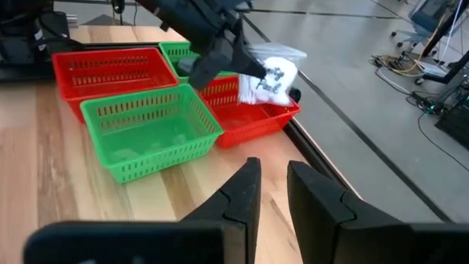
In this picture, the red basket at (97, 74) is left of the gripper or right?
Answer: left
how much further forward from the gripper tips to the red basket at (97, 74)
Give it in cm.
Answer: 32.9
